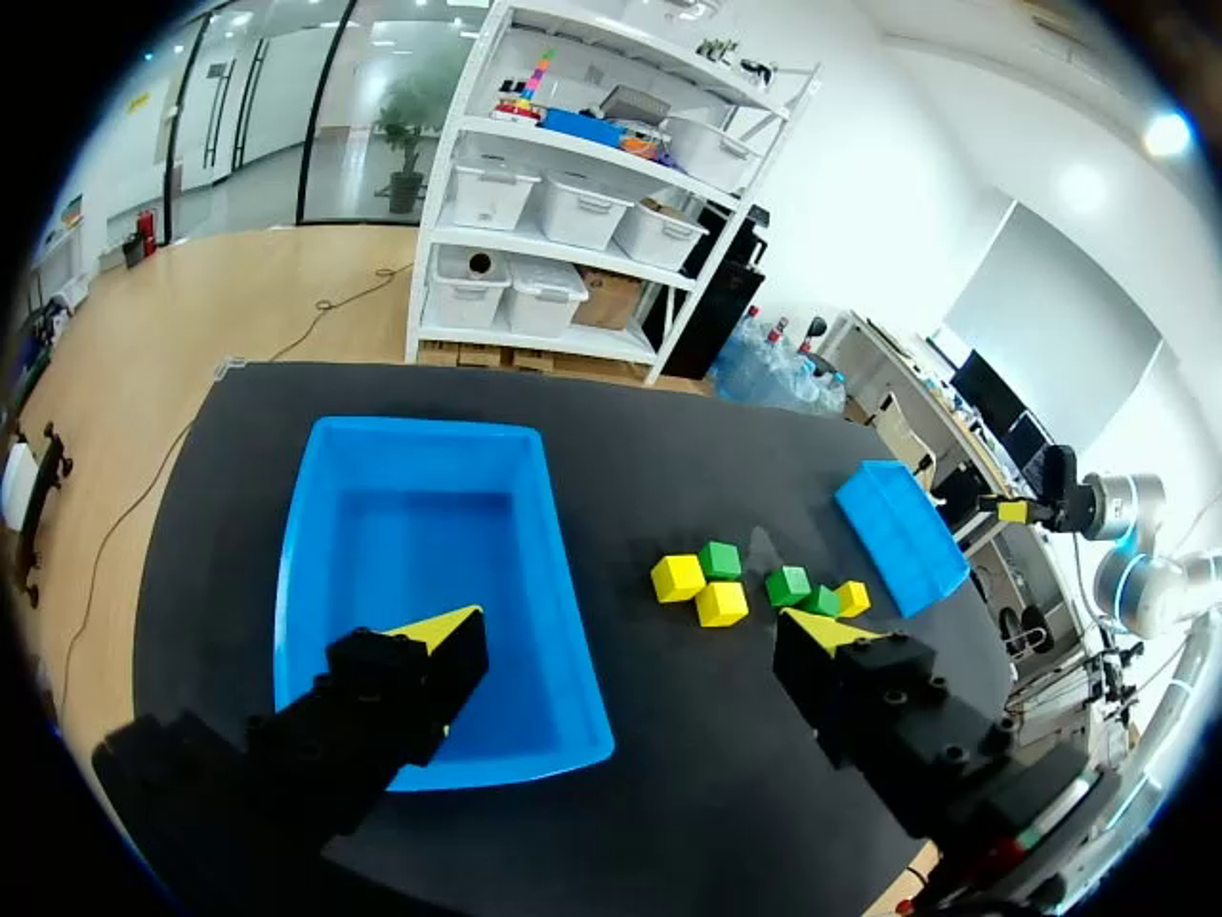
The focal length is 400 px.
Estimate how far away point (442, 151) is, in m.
0.852
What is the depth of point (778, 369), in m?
1.776
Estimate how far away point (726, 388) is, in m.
2.028
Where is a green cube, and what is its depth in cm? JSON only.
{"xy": [787, 583], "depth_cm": 35.1}
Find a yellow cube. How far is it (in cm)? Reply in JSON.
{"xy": [676, 577], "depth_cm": 31.2}
